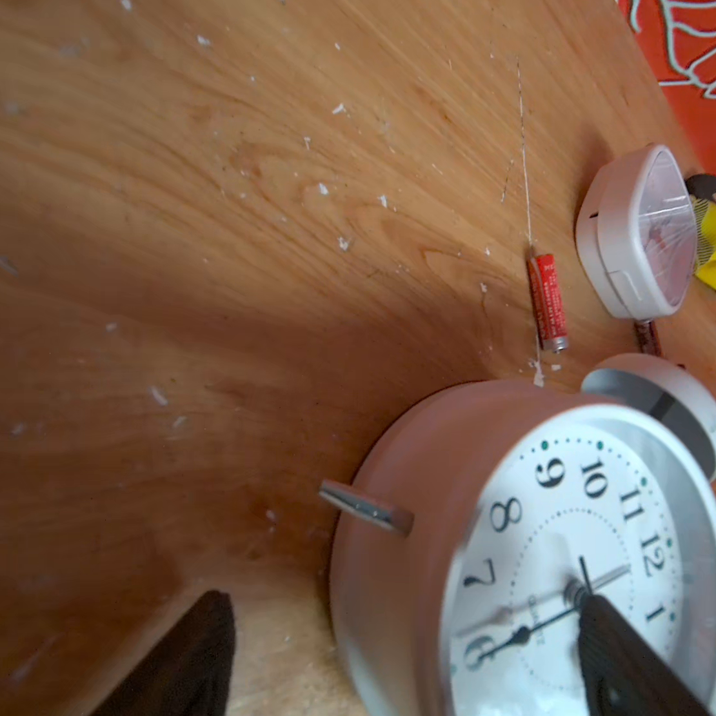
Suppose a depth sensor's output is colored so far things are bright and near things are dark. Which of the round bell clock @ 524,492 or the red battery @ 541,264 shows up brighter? The red battery.
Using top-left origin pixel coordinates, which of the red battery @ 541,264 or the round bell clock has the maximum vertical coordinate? The round bell clock.
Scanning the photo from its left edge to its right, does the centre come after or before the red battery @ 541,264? Before.
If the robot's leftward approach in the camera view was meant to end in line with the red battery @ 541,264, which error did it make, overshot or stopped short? Overshot.
